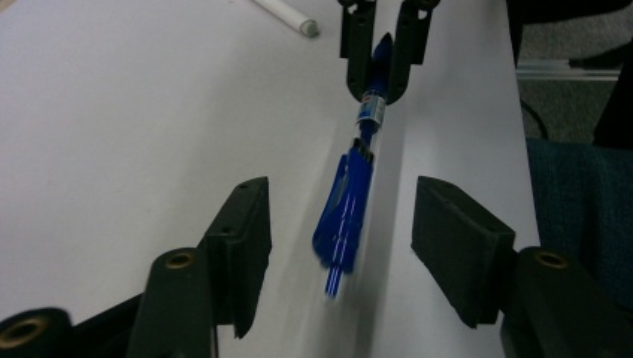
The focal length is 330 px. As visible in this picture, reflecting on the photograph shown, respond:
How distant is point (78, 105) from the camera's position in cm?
24.0

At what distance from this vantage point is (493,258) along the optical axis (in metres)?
0.07

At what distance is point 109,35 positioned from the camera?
0.959ft

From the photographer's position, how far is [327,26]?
0.25 meters

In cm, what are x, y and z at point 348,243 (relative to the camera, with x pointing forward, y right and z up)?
(11.6, 1.1, -2.3)

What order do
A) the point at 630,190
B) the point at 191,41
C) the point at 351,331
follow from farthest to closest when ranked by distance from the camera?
1. the point at 191,41
2. the point at 630,190
3. the point at 351,331

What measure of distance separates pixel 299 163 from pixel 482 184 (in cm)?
9.3

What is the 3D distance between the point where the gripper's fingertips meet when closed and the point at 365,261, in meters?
0.04

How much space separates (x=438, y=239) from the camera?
87 mm

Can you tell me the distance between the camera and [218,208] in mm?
171

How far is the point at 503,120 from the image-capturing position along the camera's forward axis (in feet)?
0.57

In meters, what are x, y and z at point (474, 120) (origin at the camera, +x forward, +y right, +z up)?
(0.177, 0.086, 0.032)

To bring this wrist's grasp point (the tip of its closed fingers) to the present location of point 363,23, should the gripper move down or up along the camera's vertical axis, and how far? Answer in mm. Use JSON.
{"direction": "up", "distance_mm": 73}

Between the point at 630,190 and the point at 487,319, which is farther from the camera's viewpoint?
the point at 630,190

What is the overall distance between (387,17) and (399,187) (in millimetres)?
149

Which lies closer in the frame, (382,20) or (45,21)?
(382,20)

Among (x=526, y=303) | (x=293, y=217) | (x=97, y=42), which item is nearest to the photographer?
(x=526, y=303)

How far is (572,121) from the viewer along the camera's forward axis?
1107 millimetres

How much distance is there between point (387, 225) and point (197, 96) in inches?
6.25

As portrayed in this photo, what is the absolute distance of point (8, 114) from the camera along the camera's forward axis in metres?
0.25

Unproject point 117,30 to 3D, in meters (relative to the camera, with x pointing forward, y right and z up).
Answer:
(0.295, -0.183, 0.137)

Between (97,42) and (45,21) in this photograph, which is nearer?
(97,42)

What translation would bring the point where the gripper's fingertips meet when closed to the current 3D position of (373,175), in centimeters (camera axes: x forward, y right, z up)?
(5.4, 2.0, 1.0)

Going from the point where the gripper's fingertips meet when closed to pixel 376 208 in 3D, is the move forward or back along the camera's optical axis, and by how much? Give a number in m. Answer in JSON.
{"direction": "forward", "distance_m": 0.043}

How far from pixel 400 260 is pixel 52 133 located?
24.8 centimetres

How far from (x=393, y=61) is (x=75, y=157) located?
20.6 cm

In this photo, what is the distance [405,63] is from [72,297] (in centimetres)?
19.0
